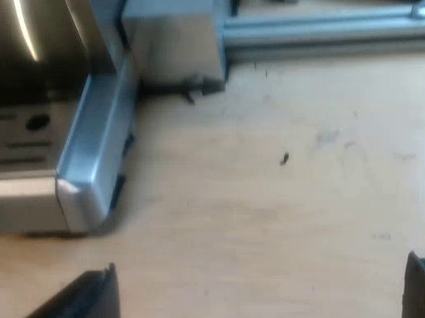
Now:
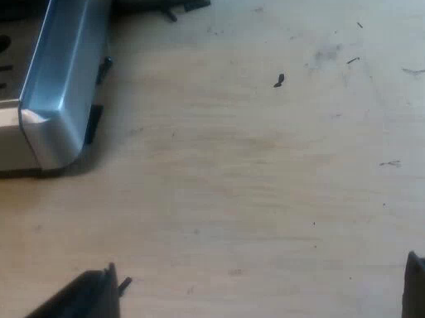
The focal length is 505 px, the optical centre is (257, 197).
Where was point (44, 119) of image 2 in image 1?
[77, 188]
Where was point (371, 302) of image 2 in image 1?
out of view
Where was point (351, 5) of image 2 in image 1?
[348, 95]
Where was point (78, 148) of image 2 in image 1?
[104, 214]
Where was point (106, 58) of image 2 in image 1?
[130, 135]
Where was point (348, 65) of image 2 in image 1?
[345, 147]
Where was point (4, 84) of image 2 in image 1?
[43, 157]
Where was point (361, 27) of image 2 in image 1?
[357, 116]
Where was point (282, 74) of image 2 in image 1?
[287, 153]
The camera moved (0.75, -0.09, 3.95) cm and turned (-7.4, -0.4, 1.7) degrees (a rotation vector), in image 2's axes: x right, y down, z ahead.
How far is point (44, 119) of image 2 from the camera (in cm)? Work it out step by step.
Match in image 1: (77, 188)
Lens distortion: small
Corrected for the turn = (77, 188) rotated by (7.4, 0.4, -1.7) degrees = (78, 128)
Shift in x = 78 - 44 = 34 px
Pixels from centre = 78 - 257 = -179 px
Depth = (focal length · move right - pixels from centre · move ahead) / shift = (505 · 0.75 - (-179) · 3.95) / 34 = (378.75 - (-707.05)) / 34 = 1085.8 / 34 = 31.9 cm
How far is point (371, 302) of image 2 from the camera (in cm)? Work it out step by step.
Match in image 1: out of view, so can't triangulate
Depth ≈ 28.7 cm
